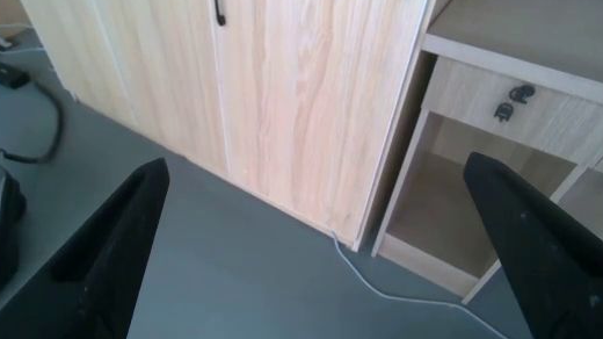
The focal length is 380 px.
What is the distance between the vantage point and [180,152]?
111.1cm

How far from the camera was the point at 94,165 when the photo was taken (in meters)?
1.104

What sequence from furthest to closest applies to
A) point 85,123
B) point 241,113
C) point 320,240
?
point 85,123
point 320,240
point 241,113

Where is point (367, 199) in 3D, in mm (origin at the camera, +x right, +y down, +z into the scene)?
(139, 65, 840)

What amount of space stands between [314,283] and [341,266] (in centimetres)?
8.6

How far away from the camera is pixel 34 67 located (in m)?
1.362

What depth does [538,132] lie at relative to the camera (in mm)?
597

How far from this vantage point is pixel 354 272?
976 mm

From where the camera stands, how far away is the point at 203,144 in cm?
102.1

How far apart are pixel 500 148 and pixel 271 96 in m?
0.595

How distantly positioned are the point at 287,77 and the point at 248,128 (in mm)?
190

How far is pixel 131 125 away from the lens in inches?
45.81

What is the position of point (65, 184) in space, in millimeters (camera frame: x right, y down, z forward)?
(-673, 41, 1054)

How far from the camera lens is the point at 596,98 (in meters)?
0.525

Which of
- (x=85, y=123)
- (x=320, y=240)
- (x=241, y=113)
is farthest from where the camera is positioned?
(x=85, y=123)

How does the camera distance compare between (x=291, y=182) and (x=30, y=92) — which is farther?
(x=30, y=92)

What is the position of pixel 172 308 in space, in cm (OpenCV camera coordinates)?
(-30.4, 32.5, 87.1)

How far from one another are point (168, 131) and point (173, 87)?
17.5 cm

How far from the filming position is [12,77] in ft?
4.214

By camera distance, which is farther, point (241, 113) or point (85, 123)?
point (85, 123)

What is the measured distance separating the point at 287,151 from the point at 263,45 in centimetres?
24.2

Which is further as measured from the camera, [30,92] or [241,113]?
[30,92]

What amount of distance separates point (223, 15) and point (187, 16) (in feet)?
0.322
